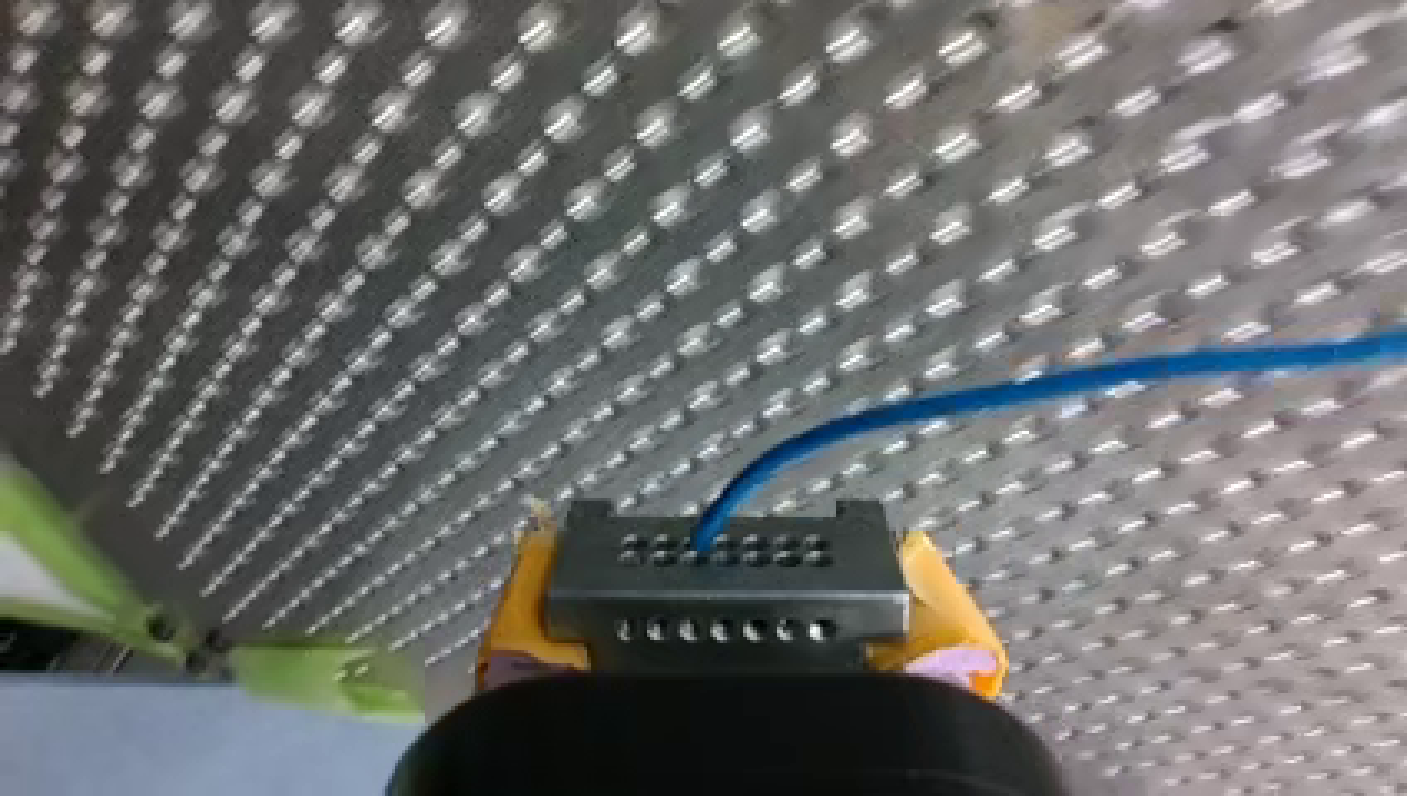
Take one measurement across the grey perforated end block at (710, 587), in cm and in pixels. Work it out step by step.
Real size ≈ 3.9 cm
Endpoints: (552, 587), (904, 587)
Apparent size = 904 − 552 = 352 px
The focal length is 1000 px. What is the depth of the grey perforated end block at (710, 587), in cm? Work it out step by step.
Distance from the camera = focal length × real size / apparent size = 1000 × 3.9 / 352 = 11.1 cm
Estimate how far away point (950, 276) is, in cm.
21.5
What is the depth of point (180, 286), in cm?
27.9
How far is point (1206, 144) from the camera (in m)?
0.18
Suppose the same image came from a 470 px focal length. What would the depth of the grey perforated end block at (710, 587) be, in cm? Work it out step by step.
Distance from the camera = focal length × real size / apparent size = 470 × 3.9 / 352 = 5.2 cm
